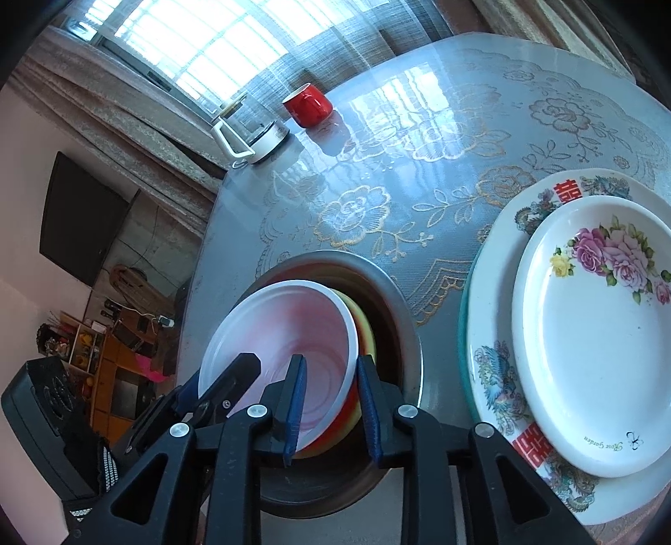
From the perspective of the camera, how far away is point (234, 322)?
170 millimetres

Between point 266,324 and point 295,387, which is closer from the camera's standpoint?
point 295,387

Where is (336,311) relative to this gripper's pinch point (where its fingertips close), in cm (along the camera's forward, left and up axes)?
(1.1, -0.3, 2.6)

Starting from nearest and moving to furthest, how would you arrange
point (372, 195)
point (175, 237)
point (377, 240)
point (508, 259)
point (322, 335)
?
point (508, 259), point (322, 335), point (377, 240), point (372, 195), point (175, 237)

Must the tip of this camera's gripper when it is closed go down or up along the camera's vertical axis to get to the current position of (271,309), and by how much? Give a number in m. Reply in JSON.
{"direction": "up", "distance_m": 0.025}

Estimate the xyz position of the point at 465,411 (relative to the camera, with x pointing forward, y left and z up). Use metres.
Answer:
(0.126, -0.081, -0.071)

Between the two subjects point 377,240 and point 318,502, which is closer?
point 318,502

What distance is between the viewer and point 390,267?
207 millimetres

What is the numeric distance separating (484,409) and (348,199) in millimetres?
253

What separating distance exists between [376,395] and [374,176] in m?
0.26

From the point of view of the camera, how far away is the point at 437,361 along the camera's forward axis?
0.15 meters

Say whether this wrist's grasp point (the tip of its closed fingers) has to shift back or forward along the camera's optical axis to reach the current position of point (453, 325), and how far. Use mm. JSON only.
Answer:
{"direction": "forward", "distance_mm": 27}

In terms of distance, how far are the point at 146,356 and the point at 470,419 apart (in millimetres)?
2614

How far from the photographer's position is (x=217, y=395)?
0.422 ft

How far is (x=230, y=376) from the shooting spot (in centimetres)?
14.1

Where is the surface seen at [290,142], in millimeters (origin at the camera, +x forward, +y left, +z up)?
(513, 89, 341)

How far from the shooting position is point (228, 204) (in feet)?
1.81

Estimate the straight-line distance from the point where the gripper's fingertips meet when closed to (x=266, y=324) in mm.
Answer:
66

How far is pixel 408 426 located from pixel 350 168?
320 mm

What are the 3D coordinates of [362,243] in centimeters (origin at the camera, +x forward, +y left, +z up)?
(23.9, -3.1, 4.6)

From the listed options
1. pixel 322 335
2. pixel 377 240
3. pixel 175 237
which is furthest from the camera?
pixel 175 237

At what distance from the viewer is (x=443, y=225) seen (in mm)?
194

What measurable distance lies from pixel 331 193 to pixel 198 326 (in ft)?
0.91

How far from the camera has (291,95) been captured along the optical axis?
44.9 cm

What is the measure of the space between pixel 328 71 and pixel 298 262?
999mm

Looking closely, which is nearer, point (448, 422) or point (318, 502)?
point (318, 502)

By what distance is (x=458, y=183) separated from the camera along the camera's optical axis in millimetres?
202
